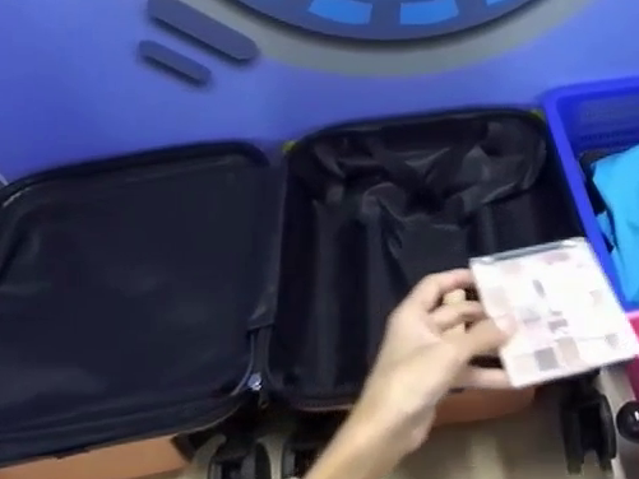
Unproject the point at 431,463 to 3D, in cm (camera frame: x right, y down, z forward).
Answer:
(10.8, 21.4, 67.3)

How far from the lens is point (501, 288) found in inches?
20.51

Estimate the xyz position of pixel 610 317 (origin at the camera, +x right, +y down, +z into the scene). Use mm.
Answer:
(220, 63, 495)

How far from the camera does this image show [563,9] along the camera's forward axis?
2.420 ft

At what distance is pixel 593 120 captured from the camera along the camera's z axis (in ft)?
2.69

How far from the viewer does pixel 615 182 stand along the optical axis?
2.284ft

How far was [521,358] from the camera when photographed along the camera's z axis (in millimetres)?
484

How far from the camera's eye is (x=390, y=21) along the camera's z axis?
0.75 m

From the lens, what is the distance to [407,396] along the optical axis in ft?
1.48

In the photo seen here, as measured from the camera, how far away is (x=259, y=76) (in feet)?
2.71

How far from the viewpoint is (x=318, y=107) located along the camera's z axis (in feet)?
2.79

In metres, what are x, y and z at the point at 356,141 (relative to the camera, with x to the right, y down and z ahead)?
(0.046, -0.124, 0.862)
